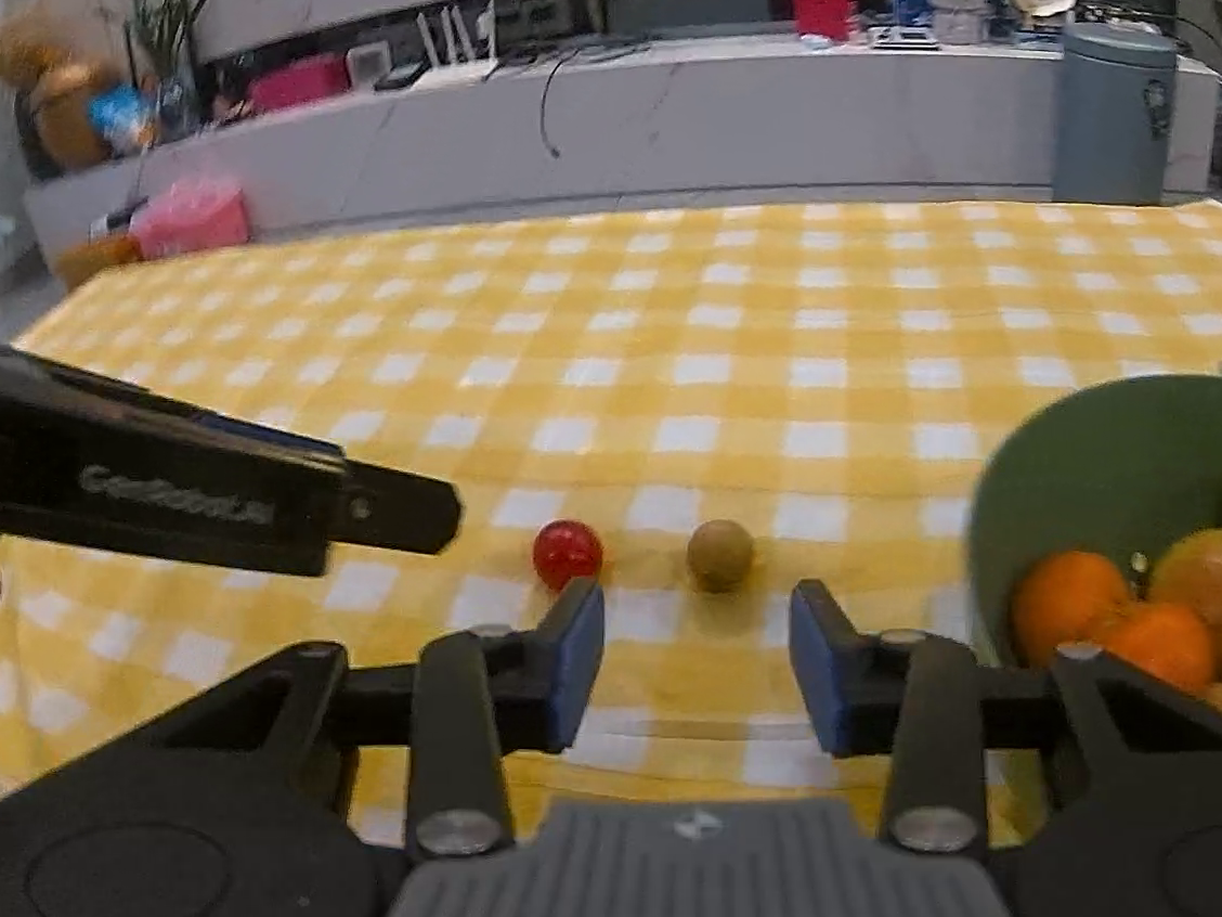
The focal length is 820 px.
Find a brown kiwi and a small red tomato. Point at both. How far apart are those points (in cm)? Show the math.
Brown kiwi: pixel (719, 554), depth ≈ 30.4 cm
Small red tomato: pixel (568, 551), depth ≈ 31.4 cm
Gap in the image plane ≈ 5.9 cm
Depth gap = 31.4 - 30.4 = 1.0 cm
Total distance = sqrt(gap in the image plane^2 + depth gap^2) = sqrt(5.9^2 + 1.0^2) = 6.0 cm
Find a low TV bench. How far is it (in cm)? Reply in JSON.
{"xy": [658, 120], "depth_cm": 173.6}
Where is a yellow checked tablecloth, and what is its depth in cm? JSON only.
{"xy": [820, 348], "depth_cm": 45.5}
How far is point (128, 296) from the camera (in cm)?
66.1
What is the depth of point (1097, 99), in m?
1.40
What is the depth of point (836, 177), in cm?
178.2
